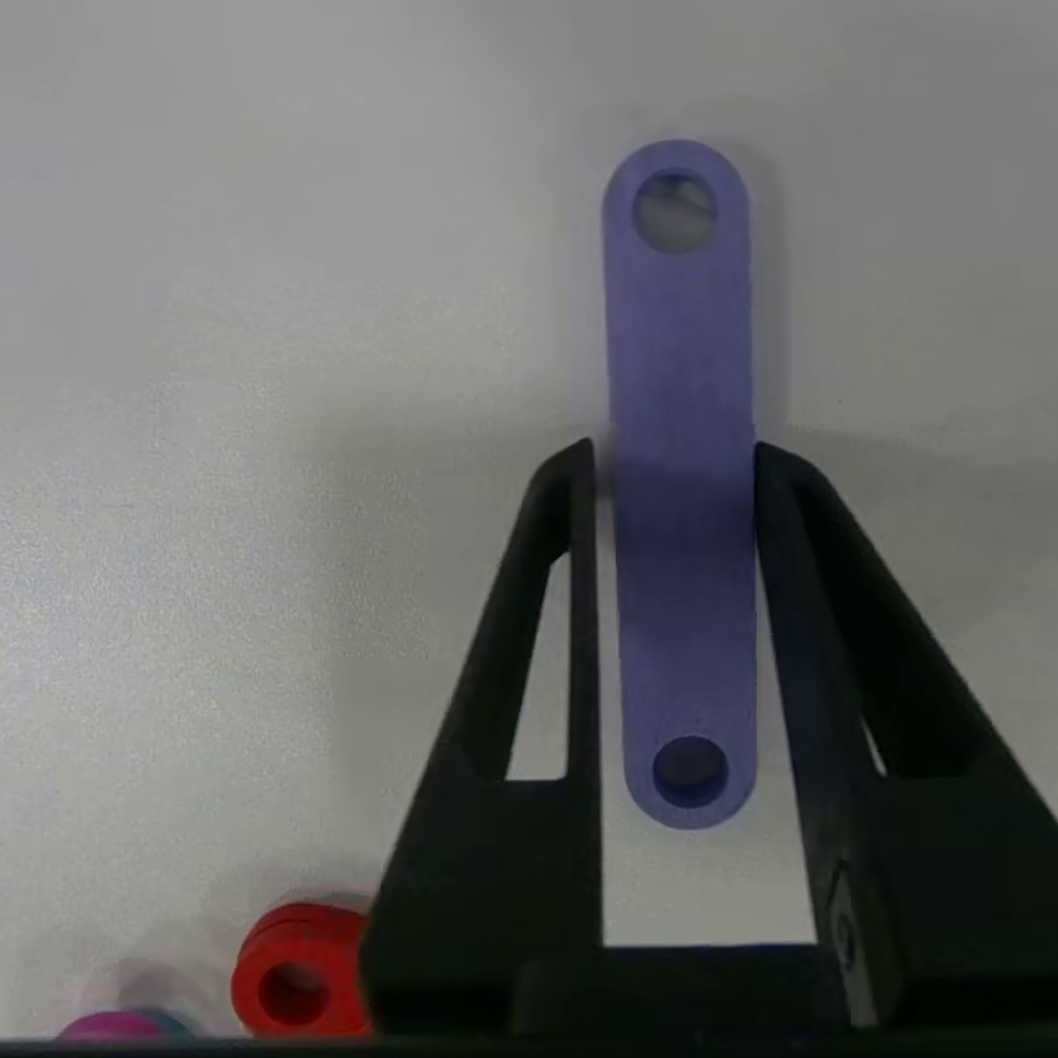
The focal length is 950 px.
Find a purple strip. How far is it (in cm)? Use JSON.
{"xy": [678, 296], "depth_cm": 11.1}
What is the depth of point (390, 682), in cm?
13.1
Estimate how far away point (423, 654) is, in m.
0.130
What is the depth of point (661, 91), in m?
0.119
